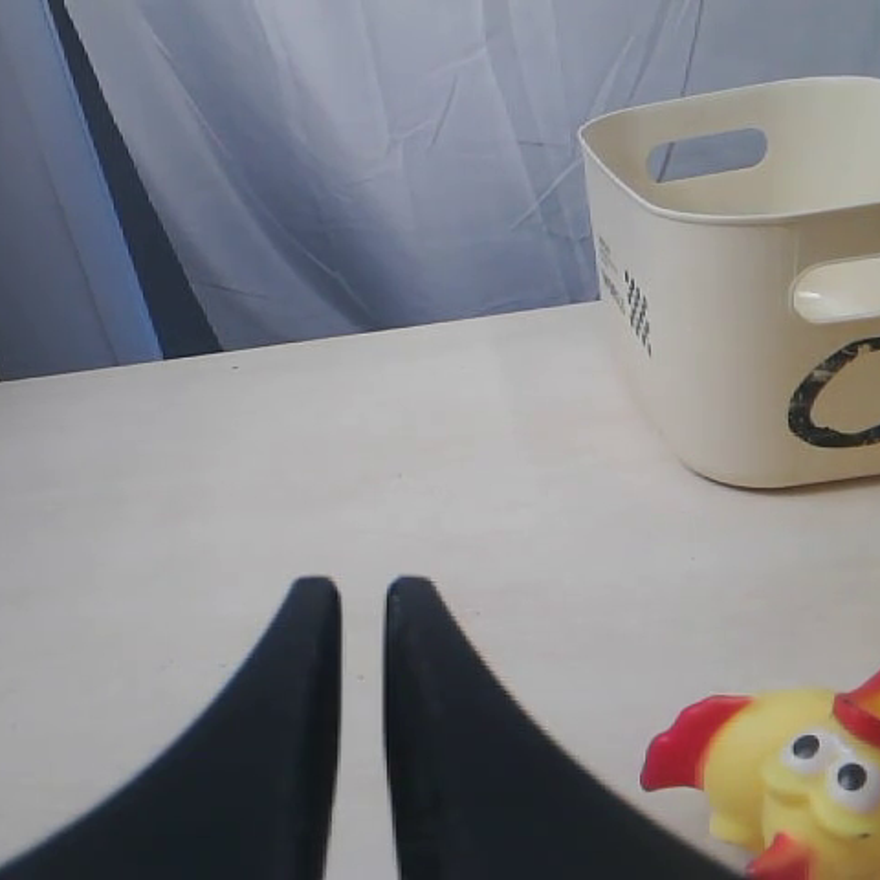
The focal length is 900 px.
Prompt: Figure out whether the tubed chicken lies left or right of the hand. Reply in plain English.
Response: Right, that's it.

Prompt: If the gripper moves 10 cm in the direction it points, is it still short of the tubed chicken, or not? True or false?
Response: False.

